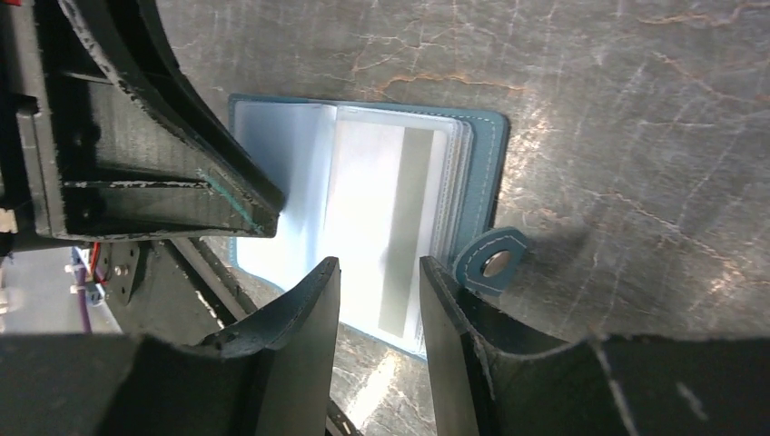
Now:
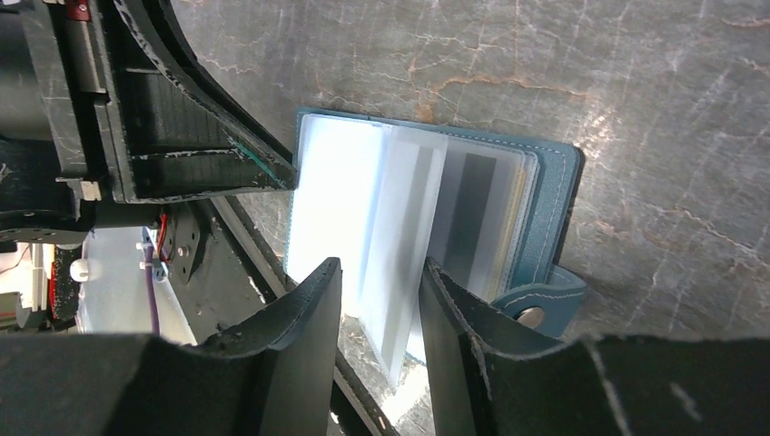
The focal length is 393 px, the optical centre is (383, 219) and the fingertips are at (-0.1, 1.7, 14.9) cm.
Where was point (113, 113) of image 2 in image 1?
[43, 128]
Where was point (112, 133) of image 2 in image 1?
[39, 151]
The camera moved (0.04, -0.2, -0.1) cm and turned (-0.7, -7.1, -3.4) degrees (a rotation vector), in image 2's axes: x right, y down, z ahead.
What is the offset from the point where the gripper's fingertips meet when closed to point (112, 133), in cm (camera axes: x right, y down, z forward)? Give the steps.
Same point in image 1: (39, 151)
Lens distortion: small
With the camera's turn undone = (39, 151) rotated by (0.7, 7.1, 3.4) degrees = (120, 135)
Shift in x = 120 − 112 = 8 px, too small to triangulate
Depth by eye ≈ 17.3 cm
Right of the camera ≈ -12.1 cm
Down from the camera ≈ -3.9 cm
From the fingertips = (right, down, depth) − fingertips = (-12.1, -3.9, 17.3) − (-0.1, 1.7, 14.9) = (-12.0, -5.6, 2.4) cm
Would the fingertips close on that exact spot? no
